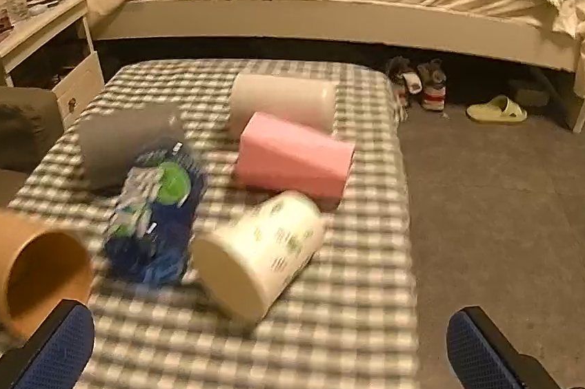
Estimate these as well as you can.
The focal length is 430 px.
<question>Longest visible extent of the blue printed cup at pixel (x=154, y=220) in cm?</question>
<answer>11.1 cm end to end.</answer>
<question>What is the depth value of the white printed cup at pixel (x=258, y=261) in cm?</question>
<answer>About 26.6 cm from the camera.</answer>
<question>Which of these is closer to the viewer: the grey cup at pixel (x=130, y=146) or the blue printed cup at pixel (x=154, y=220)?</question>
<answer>The blue printed cup is in front.</answer>
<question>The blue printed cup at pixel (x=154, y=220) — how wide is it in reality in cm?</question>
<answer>It's about 6.0 cm across.</answer>
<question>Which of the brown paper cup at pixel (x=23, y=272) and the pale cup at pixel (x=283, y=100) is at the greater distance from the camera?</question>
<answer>The pale cup lies farther out.</answer>
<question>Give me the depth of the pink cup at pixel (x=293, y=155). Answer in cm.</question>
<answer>Looks like 36.1 cm.</answer>
